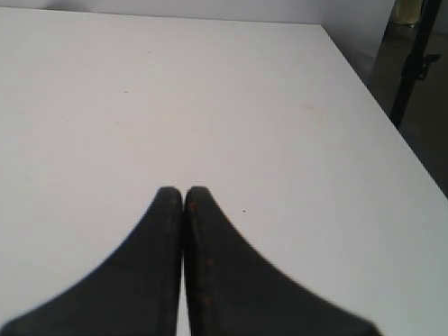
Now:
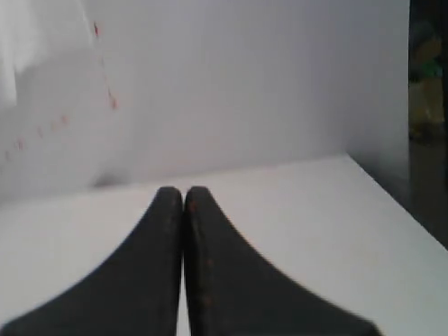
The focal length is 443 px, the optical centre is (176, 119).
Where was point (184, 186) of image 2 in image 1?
[154, 28]
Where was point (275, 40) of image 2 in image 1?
out of view
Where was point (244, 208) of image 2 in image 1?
[213, 59]
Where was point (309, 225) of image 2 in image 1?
[274, 85]
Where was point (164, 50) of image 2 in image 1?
out of view
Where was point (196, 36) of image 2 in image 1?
out of view
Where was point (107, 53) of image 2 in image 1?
out of view
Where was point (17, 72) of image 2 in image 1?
out of view
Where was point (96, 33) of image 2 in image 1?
out of view
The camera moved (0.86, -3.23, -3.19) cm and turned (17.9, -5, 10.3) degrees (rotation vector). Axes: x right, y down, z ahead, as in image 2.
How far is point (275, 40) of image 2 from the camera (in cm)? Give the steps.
Match in image 1: out of view, so can't triangulate
Depth by eye ≈ 68.4 cm
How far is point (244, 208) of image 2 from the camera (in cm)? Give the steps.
Match in image 1: (213, 59)
Lens distortion: small
Corrected for the turn = (213, 59) rotated by (-17.9, 5, -10.3) degrees = (254, 189)
Parallax in y = 189 - 208 = -19 px
Pixels from centre = 189 - 119 = 70 px
Depth = (focal length · move down - pixels from centre · move ahead) / parallax = (443 · (-3.23) - 70 · (-3.19)) / (-19) = (-1430.89 - (-223.3)) / (-19) = -1207.59 / (-19) = 63.6 cm
